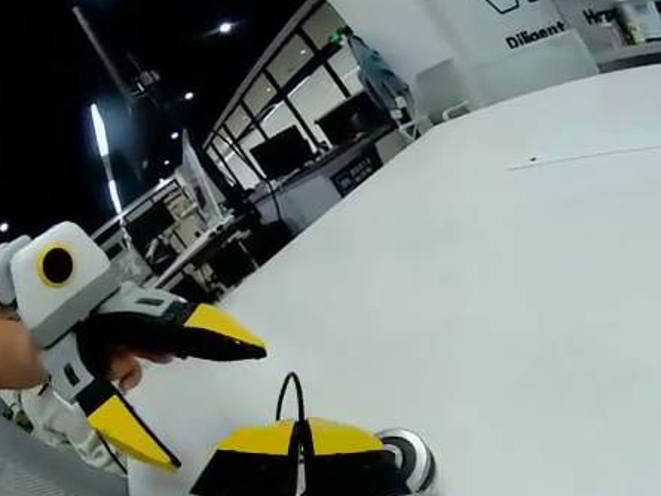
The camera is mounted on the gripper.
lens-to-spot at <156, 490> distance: 7.2 inches
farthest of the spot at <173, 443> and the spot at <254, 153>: The spot at <254, 153>
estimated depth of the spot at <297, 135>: 110.4 inches
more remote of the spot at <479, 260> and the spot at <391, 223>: The spot at <391, 223>
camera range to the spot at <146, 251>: 119.4 inches
